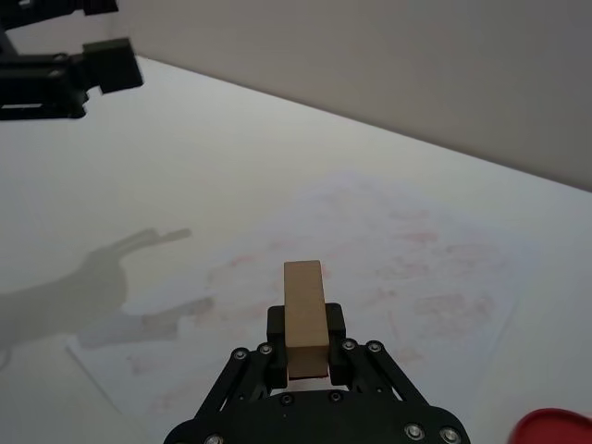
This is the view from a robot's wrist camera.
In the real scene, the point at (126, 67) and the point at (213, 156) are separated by 27 cm, point to point.
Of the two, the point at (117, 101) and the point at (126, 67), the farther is the point at (117, 101).
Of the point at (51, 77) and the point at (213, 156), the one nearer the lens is the point at (51, 77).
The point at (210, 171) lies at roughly 40 cm from the camera.
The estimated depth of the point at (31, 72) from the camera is 14 cm.
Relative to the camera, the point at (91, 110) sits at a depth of 52 cm.
